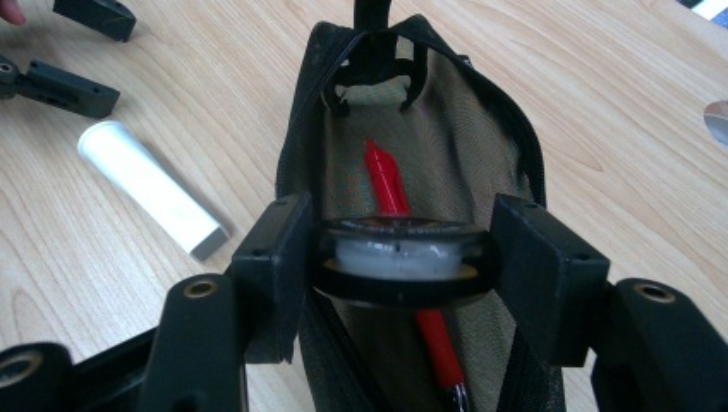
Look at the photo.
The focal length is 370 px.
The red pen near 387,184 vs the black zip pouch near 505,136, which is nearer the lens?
the black zip pouch
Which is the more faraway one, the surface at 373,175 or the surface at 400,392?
the surface at 373,175
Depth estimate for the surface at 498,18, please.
~28.0 centimeters
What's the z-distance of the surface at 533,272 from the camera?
~7.8 centimeters
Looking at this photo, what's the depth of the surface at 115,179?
~18.5 centimeters
